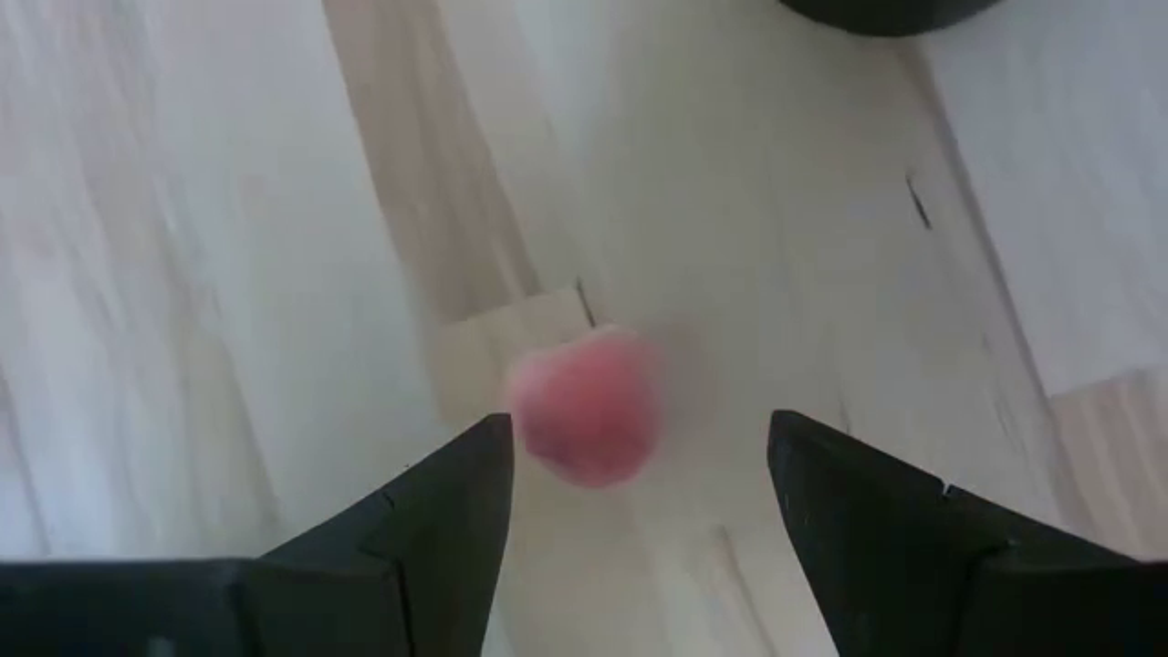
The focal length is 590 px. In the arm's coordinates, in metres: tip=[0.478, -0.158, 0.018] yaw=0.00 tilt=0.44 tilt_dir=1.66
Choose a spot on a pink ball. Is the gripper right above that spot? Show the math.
Pink ball: pixel (581, 400)
Going straight down, the gripper lands at: (638, 423)
Gap right in the image ≈ -0.012 m
Gap up in the image ≈ 0.005 m
Image right, in the arm's axes = (cos(yaw), sin(yaw)) = (cos(0.00), sin(0.00)) = (1.000, 0.000)
Image up, in the arm's axes = (-sin(yaw), cos(yaw)) = (0.000, 1.000)
Move = gap right × image right + gap up × image up = -0.012 × (1.000, 0.000) + 0.005 × (0.000, 1.000) = (-0.012, 0.005) m
Goal = tip + move = (0.478, -0.158) + (-0.012, 0.005) = (0.466, -0.153) m
Length of the move = √((-0.012)² + 0.005²) = 0.013 m
Lined up (within 0.02 m)? 0.013 < 0.02, so yes
